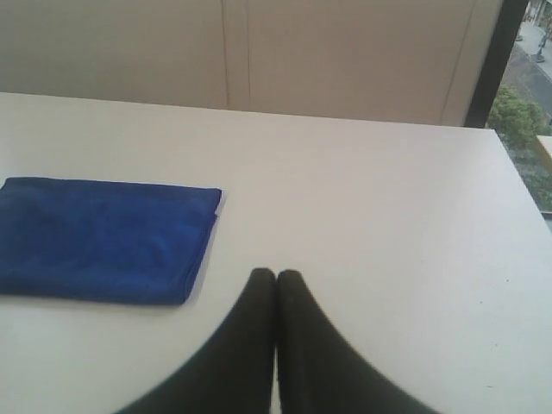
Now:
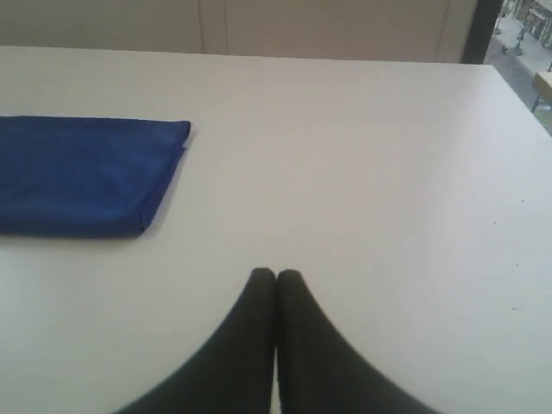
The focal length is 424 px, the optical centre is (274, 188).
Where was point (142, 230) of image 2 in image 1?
[184, 299]
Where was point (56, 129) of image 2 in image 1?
[108, 196]
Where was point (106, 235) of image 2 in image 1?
[155, 303]
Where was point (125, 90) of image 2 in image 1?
[163, 151]
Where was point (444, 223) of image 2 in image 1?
[437, 297]
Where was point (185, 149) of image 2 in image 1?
[216, 216]
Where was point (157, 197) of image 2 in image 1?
[195, 267]
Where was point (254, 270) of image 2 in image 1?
on the gripper
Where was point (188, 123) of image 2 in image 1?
[219, 191]
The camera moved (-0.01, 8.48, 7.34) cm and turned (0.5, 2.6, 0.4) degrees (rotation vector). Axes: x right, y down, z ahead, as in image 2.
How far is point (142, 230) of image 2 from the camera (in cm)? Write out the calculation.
Match in image 1: (184, 299)
Lens distortion: small
Corrected for the turn = (184, 299) rotated by (-0.5, -2.6, -0.4) degrees = (164, 305)
Parallax in y = 305 - 230 = 75 px
Pixels from centre = 305 - 188 = 117 px
Depth = (focal length * move down - pixels from centre * move ahead) / parallax = (424 * 8.48 - 117 * 7.34) / 75 = (3595.52 - 858.78) / 75 = 2736.74 / 75 = 36.5 cm
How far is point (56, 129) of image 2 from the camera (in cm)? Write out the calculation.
Match in image 1: (108, 196)
Lens distortion: small
Corrected for the turn = (108, 196) rotated by (-0.5, -2.6, -0.4) degrees = (85, 201)
Parallax in y = 201 - 129 = 72 px
Pixels from centre = 201 - 188 = 13 px
Depth = (focal length * move down - pixels from centre * move ahead) / parallax = (424 * 8.48 - 13 * 7.34) / 72 = (3595.52 - 95.42) / 72 = 3500.1 / 72 = 48.6 cm
